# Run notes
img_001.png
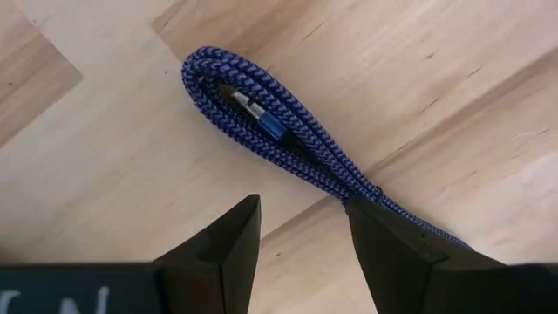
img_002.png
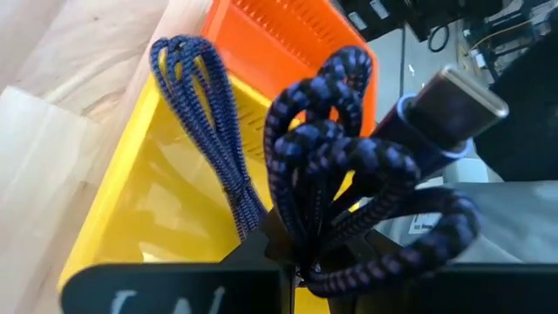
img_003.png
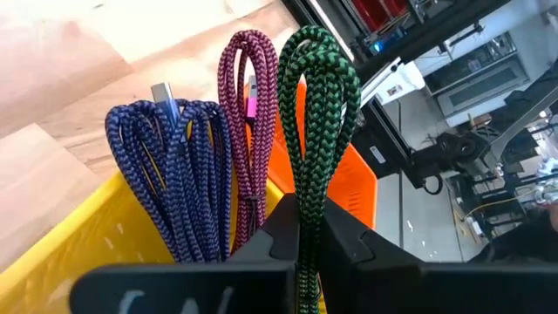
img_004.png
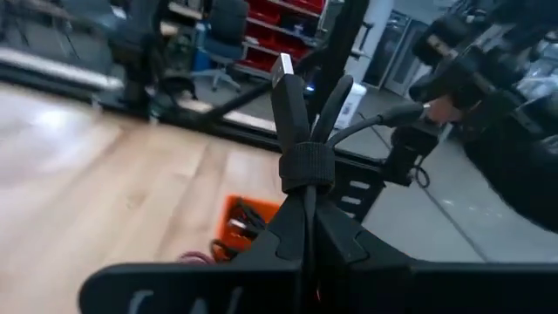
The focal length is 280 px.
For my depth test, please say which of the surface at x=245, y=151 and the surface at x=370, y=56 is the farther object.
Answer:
the surface at x=370, y=56
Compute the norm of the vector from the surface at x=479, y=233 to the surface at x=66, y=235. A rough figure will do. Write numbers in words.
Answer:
two hundred seventy-one centimetres
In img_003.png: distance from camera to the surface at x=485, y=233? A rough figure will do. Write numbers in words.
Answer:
three hundred eighty centimetres
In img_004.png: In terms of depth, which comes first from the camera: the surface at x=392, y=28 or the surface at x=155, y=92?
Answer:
the surface at x=155, y=92
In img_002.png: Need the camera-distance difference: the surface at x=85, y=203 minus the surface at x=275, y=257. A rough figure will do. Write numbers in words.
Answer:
nine centimetres
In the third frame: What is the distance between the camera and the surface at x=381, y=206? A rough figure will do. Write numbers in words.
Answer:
two hundred thirty-three centimetres
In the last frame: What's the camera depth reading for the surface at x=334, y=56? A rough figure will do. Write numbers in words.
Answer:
fifty-three centimetres
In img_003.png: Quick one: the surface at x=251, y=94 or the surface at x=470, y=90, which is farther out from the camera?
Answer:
the surface at x=470, y=90
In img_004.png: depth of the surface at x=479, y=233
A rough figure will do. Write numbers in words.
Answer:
two hundred twenty-four centimetres
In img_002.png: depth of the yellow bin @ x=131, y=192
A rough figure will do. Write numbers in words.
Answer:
seventeen centimetres
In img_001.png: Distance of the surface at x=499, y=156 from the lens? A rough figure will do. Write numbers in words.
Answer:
twelve centimetres
